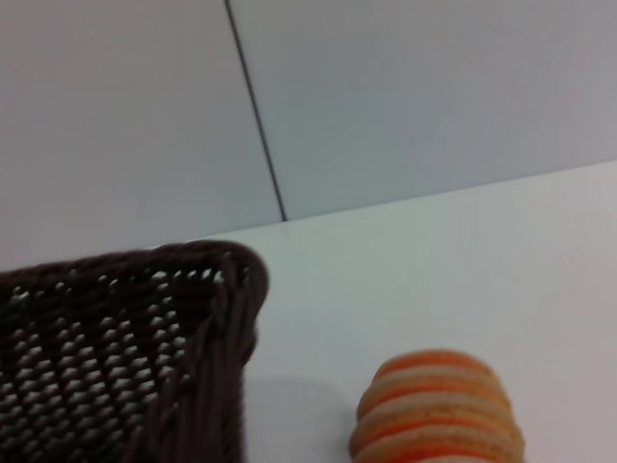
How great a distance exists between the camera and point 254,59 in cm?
51.6

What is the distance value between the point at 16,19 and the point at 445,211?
1.366 ft

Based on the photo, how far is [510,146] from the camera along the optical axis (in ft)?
1.85

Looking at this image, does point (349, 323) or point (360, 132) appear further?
point (360, 132)

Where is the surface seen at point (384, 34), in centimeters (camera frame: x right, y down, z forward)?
(6.0, -17.2, 50.8)

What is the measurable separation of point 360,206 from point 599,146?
0.24 meters

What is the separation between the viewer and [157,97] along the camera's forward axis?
1.741 ft

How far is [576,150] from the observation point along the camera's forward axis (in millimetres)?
572

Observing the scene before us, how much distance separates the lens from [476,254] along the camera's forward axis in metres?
0.49

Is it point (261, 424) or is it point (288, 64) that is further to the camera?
point (288, 64)

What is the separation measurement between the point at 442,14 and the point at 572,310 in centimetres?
26.5

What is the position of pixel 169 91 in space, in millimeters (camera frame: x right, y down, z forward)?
(-131, -127, 528)

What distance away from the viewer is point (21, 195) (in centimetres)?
57.9

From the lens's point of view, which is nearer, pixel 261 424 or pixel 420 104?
pixel 261 424

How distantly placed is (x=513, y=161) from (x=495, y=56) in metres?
0.11

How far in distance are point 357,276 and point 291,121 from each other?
16.1 centimetres

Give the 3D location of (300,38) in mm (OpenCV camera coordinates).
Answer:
(-13, -169, 508)

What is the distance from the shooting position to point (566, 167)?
23.06 inches

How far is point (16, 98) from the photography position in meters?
0.53

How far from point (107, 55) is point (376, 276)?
0.30 meters

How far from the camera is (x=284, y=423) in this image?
0.38m
